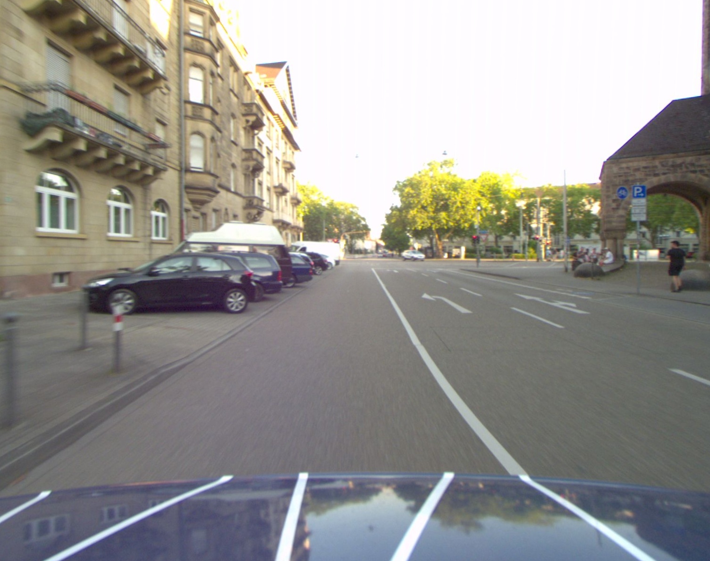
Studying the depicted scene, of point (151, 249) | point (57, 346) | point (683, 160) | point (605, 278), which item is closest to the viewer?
point (57, 346)

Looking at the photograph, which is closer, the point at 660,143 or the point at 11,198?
the point at 11,198

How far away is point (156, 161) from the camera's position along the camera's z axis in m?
17.9

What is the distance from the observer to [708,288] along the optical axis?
15876 millimetres

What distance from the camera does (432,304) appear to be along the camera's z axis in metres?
13.3

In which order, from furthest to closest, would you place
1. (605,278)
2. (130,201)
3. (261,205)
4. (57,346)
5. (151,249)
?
(261,205)
(605,278)
(151,249)
(130,201)
(57,346)

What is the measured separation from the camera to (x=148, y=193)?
16693mm

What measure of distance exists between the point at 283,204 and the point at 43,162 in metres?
37.6

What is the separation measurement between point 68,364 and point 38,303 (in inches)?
251

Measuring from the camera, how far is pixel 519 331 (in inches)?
354

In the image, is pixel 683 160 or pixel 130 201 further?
pixel 683 160

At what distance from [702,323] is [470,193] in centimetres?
7358

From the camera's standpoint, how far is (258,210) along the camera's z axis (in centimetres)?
3290

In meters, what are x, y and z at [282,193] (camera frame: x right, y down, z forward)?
(-8.50, -9.69, 46.43)

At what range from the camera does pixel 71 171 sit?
1196 centimetres

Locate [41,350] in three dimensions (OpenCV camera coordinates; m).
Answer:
(-4.86, 1.08, 6.12)

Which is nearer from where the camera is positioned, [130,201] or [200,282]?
[200,282]

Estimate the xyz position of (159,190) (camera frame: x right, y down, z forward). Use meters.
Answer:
(-9.01, -4.09, 18.36)

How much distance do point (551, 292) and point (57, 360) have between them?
53.0ft

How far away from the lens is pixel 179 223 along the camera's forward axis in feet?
67.5

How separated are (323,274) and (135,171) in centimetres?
1663

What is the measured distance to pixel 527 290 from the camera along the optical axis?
1775 cm

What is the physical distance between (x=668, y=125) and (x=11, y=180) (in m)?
33.4
